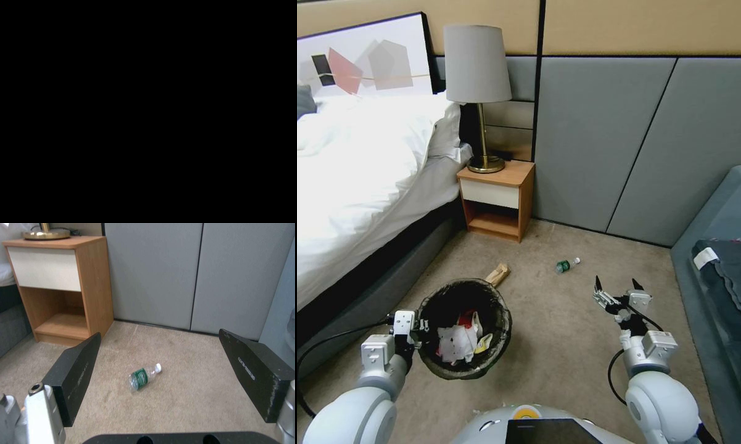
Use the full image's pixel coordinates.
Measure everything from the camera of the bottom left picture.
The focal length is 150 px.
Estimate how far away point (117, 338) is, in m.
0.941
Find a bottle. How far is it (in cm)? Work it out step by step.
Pixel: (142, 376)
Edge pixels: (130, 385), (160, 364)
Size in the image = sqrt((160 - 130)^2 + (385 - 364)^2) = 37 px
True size ≈ 17.4 cm
Distance from the camera = focal length * true size / size in the image = 150 * 17.4 / 37 = 70.5 cm
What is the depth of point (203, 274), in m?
0.837
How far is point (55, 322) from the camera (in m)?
0.976
